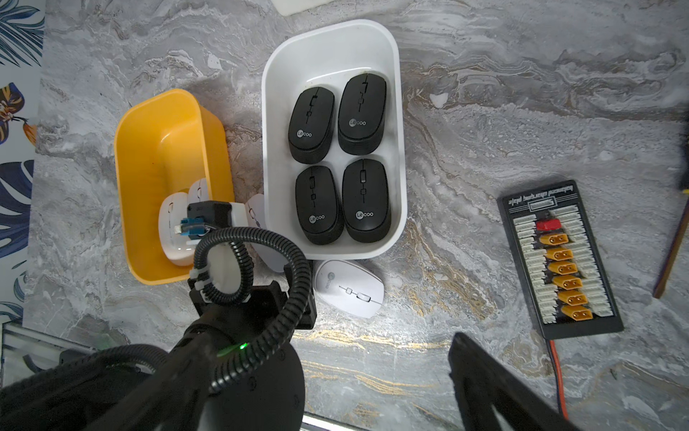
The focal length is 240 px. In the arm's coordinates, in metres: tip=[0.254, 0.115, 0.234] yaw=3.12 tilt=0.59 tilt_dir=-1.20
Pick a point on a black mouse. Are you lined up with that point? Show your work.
Black mouse: pixel (364, 180)
Where the gripper would land: (378, 267)
Error right in the picture ≈ -0.014 m
Error up in the picture ≈ 0.101 m
Picture right, in the arm's axes = (cos(yaw), sin(yaw)) = (cos(3.12), sin(3.12)) = (-1.000, 0.022)
Picture up, in the arm's axes = (-sin(yaw), cos(yaw)) = (-0.022, -1.000)
Move = error right × picture right + error up × picture up = -0.014 × (-1.000, 0.022) + 0.101 × (-0.022, -1.000) = (0.012, -0.101) m
Goal = tip + move = (0.254, 0.115) + (0.012, -0.101) = (0.266, 0.014) m
Length of the move = √(0.012² + (-0.101)²) = 0.102 m
Lined up (within 0.02 m)? 0.102 ≥ 0.02, so no
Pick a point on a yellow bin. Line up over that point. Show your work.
Yellow bin: pixel (170, 147)
Where the gripper would land: (378, 267)
Error right in the picture ≈ -0.347 m
Error up in the picture ≈ 0.174 m
Picture right, in the arm's axes = (cos(yaw), sin(yaw)) = (cos(3.12), sin(3.12)) = (-1.000, 0.022)
Picture up, in the arm's axes = (-sin(yaw), cos(yaw)) = (-0.022, -1.000)
Move = error right × picture right + error up × picture up = -0.347 × (-1.000, 0.022) + 0.174 × (-0.022, -1.000) = (0.343, -0.182) m
Goal = tip + move = (0.254, 0.115) + (0.343, -0.182) = (0.597, -0.067) m
Length of the move = √(0.343² + (-0.182)²) = 0.388 m
Lined up to begin with (within 0.02 m)? 0.388 ≥ 0.02, so no
